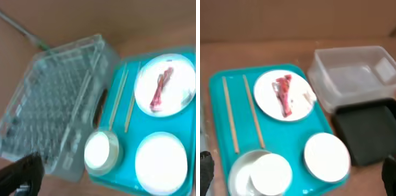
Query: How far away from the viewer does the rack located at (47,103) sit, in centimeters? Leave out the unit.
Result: 83.2
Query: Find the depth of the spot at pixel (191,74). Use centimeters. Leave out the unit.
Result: 43.6
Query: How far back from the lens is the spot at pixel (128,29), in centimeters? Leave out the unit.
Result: 71.3
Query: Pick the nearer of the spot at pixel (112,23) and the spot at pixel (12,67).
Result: spot at pixel (112,23)
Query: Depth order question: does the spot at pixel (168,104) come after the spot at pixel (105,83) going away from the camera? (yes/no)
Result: no
